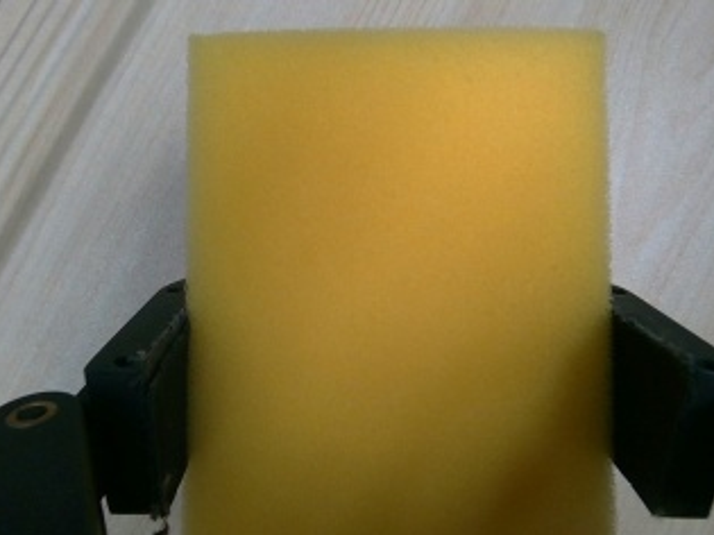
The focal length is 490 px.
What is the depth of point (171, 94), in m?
0.13
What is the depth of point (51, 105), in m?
0.13
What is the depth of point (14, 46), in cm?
13.0
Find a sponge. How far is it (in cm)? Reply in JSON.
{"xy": [397, 282], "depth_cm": 7.1}
